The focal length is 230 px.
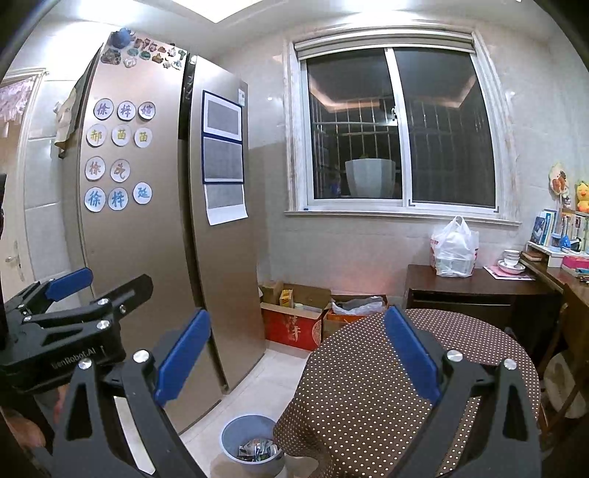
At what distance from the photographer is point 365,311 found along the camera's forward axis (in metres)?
1.231

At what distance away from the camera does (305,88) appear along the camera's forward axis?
142.2 centimetres

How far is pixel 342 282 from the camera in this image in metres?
1.514

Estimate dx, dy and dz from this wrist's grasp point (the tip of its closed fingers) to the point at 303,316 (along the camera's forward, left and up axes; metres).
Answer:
(1.280, -0.045, -0.413)

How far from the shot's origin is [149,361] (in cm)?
6.5

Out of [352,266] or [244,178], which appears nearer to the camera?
[244,178]

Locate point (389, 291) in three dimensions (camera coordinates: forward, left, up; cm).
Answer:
(137.5, -60.6, -29.2)

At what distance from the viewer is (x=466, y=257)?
939 millimetres

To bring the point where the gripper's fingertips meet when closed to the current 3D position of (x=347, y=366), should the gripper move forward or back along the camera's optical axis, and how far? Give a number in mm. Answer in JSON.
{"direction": "forward", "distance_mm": 296}

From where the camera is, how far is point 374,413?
0.946ft

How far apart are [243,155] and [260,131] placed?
56.3cm

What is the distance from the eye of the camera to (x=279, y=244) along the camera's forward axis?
1.668 metres

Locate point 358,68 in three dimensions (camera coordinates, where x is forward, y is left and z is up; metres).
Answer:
(1.238, -0.451, 1.299)

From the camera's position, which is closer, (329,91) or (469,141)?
(469,141)

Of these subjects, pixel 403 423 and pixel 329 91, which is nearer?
pixel 403 423

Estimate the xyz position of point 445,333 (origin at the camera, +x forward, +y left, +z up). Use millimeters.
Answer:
(477, -395, -233)

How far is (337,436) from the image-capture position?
0.252m

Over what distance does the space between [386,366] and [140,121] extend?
3.345ft

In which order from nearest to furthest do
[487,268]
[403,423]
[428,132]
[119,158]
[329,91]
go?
[403,423]
[119,158]
[487,268]
[428,132]
[329,91]

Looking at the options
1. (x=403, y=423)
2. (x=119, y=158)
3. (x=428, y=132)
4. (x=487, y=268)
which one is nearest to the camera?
(x=403, y=423)

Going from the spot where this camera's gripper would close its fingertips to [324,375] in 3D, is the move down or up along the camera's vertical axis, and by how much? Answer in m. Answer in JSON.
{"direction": "down", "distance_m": 0.226}

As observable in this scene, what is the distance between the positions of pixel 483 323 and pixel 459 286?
472 mm

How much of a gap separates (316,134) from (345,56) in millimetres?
722

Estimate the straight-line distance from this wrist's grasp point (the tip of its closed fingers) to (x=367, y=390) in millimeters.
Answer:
344

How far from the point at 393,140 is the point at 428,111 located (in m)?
0.342

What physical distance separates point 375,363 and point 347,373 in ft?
0.228

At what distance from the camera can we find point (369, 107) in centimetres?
130.3
